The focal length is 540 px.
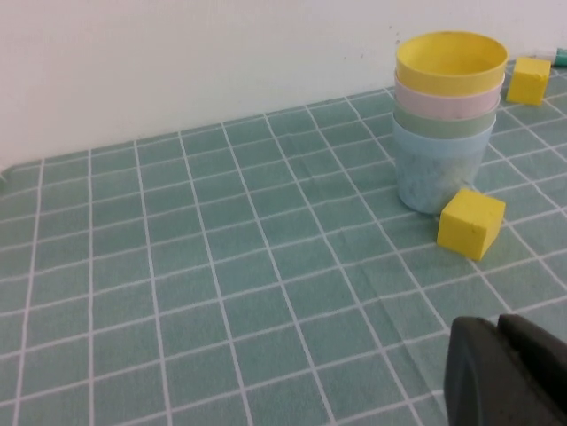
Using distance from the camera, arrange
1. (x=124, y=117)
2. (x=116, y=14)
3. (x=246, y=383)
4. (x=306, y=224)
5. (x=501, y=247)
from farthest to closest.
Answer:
(x=124, y=117)
(x=116, y=14)
(x=306, y=224)
(x=501, y=247)
(x=246, y=383)

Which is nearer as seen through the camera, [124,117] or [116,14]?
[116,14]

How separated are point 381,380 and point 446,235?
134 mm

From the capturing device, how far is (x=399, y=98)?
0.409 metres

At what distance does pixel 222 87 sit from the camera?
0.593m

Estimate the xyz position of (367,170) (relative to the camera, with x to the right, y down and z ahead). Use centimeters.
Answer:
(8.0, -4.6, 52.2)

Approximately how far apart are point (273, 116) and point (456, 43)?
0.245 metres

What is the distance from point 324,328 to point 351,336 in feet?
0.065

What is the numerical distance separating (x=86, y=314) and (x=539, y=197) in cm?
38.7

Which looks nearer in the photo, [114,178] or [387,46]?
[114,178]

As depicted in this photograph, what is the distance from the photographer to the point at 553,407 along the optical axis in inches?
3.14

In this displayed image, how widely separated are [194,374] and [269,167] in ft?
0.790

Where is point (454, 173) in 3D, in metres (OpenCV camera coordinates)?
(0.130, -0.034, 0.417)

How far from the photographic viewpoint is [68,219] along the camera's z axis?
1.650 feet

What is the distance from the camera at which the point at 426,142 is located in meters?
0.400

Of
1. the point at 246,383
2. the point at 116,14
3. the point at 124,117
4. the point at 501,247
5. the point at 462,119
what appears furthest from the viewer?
the point at 124,117

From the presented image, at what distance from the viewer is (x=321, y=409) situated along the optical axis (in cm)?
33.6

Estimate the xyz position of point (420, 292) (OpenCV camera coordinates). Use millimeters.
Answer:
(100, 55, 401)

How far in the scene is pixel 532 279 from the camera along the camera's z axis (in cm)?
40.2

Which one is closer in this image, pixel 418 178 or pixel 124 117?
pixel 418 178

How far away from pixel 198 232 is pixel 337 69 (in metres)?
0.268

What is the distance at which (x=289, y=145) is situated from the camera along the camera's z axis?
0.568 m

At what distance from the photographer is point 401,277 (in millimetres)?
413
